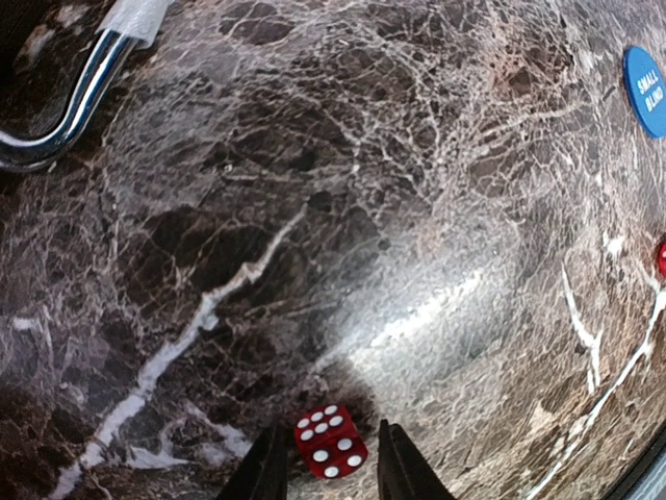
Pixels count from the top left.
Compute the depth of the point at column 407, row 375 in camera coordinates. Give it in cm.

I'd say 10.2 cm.

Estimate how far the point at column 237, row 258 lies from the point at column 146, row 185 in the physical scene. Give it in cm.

Somewhere around 3.0 cm.

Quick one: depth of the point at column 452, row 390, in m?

The depth is 0.106 m.

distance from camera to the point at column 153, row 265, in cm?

I'd say 8.4 cm.

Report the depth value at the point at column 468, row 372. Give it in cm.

Around 10.6 cm.

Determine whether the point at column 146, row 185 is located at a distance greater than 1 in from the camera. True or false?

True

